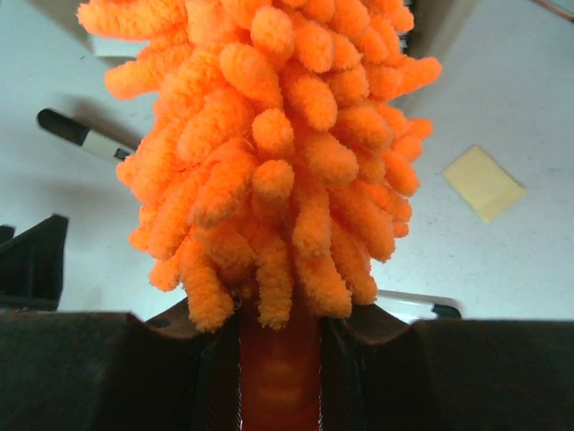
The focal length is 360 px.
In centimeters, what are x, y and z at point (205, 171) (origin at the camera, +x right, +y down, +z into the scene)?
(-1.8, -1.1, 8.1)

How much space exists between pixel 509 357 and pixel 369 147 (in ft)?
0.212

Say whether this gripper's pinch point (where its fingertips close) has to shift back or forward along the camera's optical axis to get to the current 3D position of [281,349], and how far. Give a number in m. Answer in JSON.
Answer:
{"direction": "back", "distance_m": 0.057}

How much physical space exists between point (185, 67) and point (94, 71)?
49.1cm

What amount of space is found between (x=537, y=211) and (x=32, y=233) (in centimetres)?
50.8

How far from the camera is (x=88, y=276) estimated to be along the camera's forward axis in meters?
0.462

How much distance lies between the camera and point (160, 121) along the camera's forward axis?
86 mm

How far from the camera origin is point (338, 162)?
80 millimetres

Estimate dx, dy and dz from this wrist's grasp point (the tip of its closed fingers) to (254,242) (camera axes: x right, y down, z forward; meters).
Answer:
(-0.006, -0.012, -0.063)

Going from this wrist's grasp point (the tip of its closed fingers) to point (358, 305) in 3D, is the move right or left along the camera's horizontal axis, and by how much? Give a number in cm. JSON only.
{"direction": "right", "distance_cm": 2.0}

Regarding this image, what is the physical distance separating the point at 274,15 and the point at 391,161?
0.050m

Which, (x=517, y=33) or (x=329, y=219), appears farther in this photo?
(x=517, y=33)

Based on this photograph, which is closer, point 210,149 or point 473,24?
point 210,149

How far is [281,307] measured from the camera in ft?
0.280

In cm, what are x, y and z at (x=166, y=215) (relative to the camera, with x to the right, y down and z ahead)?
(-2.8, -0.1, 8.3)

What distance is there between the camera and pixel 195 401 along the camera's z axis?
6.1cm

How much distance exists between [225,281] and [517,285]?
416 mm

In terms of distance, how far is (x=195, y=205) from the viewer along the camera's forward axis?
7.8cm

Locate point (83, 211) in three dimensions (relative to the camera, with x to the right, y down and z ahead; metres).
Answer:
(-0.268, -0.010, 0.467)

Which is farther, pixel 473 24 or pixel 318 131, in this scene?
pixel 473 24

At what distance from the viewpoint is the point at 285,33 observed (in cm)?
7.5

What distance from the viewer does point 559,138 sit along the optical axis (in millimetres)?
400

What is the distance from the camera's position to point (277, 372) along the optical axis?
0.309 ft

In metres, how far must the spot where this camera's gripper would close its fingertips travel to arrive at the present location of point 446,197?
0.326

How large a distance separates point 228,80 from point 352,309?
0.202 ft
